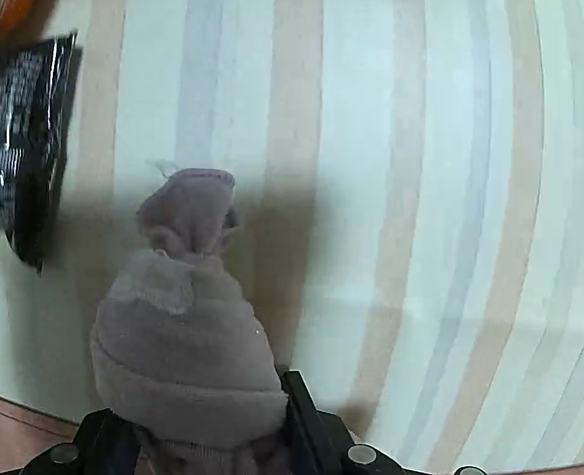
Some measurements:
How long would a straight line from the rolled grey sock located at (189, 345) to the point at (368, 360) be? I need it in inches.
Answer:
approx. 2.4 in
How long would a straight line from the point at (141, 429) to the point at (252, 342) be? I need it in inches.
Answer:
approx. 1.4 in
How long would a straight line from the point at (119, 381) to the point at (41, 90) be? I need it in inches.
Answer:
approx. 3.7 in
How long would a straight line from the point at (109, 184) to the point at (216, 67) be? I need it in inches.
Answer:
approx. 1.9 in
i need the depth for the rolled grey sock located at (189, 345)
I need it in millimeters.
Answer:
approx. 85 mm
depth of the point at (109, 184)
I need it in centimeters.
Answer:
approx. 10.5 cm
